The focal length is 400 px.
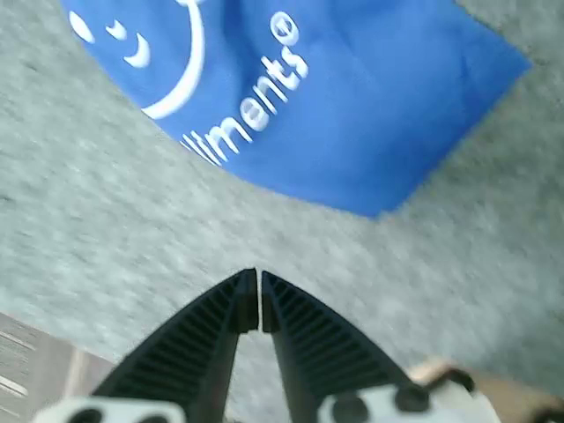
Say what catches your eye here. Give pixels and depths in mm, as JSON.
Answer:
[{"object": "blue shirt", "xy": [325, 97], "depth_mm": 196}]

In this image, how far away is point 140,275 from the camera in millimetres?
242

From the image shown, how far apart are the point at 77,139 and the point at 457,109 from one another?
205 mm

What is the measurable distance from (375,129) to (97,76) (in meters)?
0.155

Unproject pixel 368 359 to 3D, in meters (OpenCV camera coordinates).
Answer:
(0.020, 0.033, 0.089)

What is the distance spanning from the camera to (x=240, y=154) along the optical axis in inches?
7.77

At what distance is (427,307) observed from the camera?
209mm

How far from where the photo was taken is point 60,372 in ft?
3.561

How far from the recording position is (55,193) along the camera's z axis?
24.1 cm

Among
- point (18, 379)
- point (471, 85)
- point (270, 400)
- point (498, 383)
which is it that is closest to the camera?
point (471, 85)

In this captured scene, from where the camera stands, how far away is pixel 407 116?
192 millimetres

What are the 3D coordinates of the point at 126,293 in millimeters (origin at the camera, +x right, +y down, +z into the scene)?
(-95, 50, 246)

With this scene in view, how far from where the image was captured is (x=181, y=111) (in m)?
0.196

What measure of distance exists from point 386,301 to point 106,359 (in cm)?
18.1

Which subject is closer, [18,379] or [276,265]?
[276,265]

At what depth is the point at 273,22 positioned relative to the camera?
7.37 inches

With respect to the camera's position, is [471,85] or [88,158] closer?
[471,85]

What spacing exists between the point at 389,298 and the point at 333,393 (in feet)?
0.464
